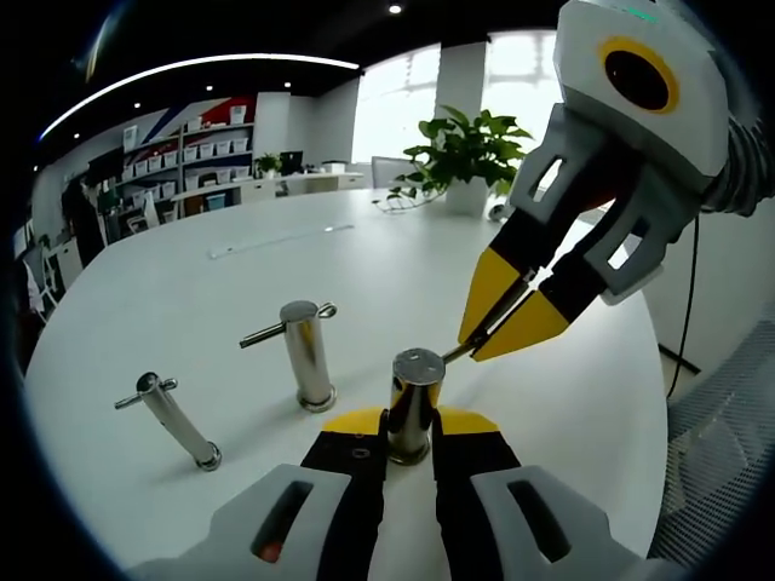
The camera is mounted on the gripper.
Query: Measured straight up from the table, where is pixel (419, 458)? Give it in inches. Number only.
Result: 0.0
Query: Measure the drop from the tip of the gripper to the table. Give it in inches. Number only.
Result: 0.9
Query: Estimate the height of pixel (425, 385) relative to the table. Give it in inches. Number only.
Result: 2.4
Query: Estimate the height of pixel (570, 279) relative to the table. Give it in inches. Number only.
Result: 3.9
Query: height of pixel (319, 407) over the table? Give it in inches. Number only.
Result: 0.0
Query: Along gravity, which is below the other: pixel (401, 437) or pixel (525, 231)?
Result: pixel (401, 437)
